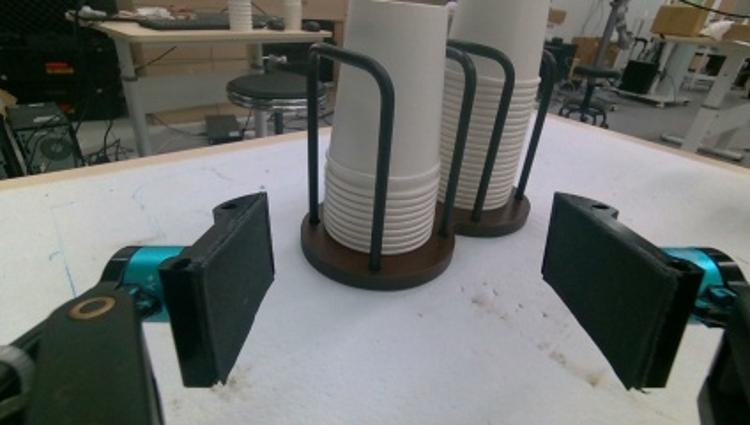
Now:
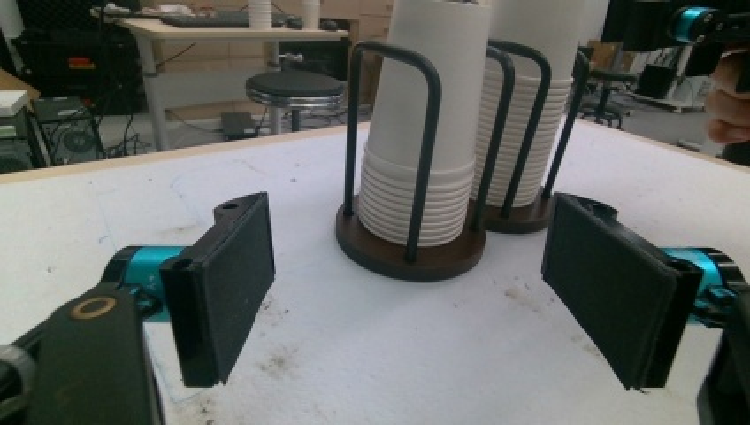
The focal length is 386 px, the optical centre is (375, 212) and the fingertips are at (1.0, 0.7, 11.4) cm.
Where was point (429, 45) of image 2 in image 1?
[383, 48]
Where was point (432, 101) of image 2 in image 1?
[385, 106]
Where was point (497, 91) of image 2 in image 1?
[460, 92]
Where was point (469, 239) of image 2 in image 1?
[437, 245]
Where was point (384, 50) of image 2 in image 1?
[335, 54]
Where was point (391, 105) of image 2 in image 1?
[349, 110]
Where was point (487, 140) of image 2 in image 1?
[452, 142]
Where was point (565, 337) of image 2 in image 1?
[531, 345]
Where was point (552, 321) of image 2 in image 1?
[519, 328]
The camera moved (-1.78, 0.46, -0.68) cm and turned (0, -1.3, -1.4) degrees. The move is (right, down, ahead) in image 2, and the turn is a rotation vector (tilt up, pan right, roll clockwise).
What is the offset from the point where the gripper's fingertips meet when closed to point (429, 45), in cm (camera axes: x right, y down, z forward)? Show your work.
Match in image 1: (383, 48)
Lens distortion: small
With the camera's turn undone = (383, 48) rotated by (0, 1.3, 1.4) degrees = (396, 48)
Shift in x = 396 - 429 = -33 px
Pixels from centre = 396 - 375 = 21 px
Depth = (focal length * move right - pixels from centre * move ahead) / shift = (386 * (-1.78) - 21 * (-0.68)) / (-33) = (-687.08 - (-14.28)) / (-33) = -672.8 / (-33) = 20.4 cm
Right of the camera = (x - centre x) * depth / focal length = (429 - 375) * 20.4 / 386 = 2.9 cm
Down from the camera = (y - centre y) * depth / focal length = (45 - 212) * 20.4 / 386 = -8.8 cm
Offset = (right, down, depth) - fingertips = (2.9, -8.8, 20.4) - (1.0, 0.7, 11.4) = (1.9, -9.5, 9.0) cm
If I closed now, would that point be between the fingertips? no
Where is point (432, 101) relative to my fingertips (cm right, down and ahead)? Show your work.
Match in image 1: (385, 106)
Lens distortion: small
With the camera's turn undone = (385, 106) rotated by (0, 1.3, 1.4) degrees = (396, 106)
Shift in x = 396 - 432 = -36 px
Pixels from centre = 396 - 375 = 21 px
Depth = (focal length * move right - pixels from centre * move ahead) / shift = (386 * (-1.78) - 21 * (-0.68)) / (-36) = (-687.08 - (-14.28)) / (-36) = -672.8 / (-36) = 18.7 cm
Right of the camera = (x - centre x) * depth / focal length = (432 - 375) * 18.7 / 386 = 2.8 cm
Down from the camera = (y - centre y) * depth / focal length = (101 - 212) * 18.7 / 386 = -5.4 cm
Offset = (right, down, depth) - fingertips = (2.8, -5.4, 18.7) - (1.0, 0.7, 11.4) = (1.8, -6.1, 7.3) cm
If I closed now, would that point be between the fingertips? no
